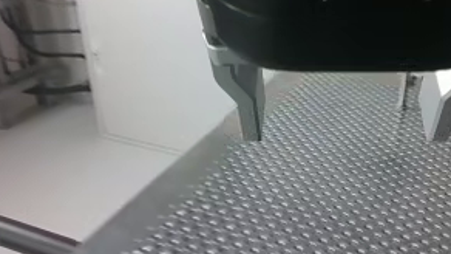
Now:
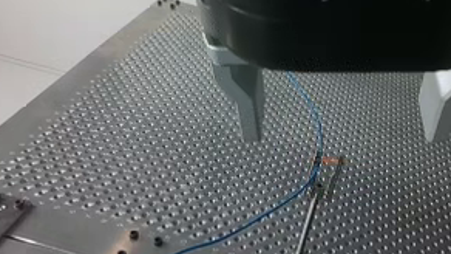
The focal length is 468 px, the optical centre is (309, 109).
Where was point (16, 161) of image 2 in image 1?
[141, 252]
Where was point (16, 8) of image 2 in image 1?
[147, 92]
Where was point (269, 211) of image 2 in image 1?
out of view
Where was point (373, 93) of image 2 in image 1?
out of view
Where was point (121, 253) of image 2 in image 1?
out of view
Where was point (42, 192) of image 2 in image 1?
out of view
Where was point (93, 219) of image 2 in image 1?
out of view
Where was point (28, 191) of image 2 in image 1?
out of view
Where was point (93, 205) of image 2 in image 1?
out of view
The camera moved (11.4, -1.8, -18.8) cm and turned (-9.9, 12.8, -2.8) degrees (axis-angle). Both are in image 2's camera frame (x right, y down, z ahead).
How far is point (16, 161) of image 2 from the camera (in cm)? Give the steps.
In image 1: (141, 252)
Lens distortion: small
With the camera's turn undone = (141, 252) rotated by (9.9, -12.8, 2.8) degrees = (14, 167)
Parallax in y = 167 - 161 = 6 px, too small to triangulate
Depth ~ 61.8 cm
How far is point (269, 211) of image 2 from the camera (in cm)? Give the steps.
In image 1: out of view, so can't triangulate
Depth ~ 62.7 cm
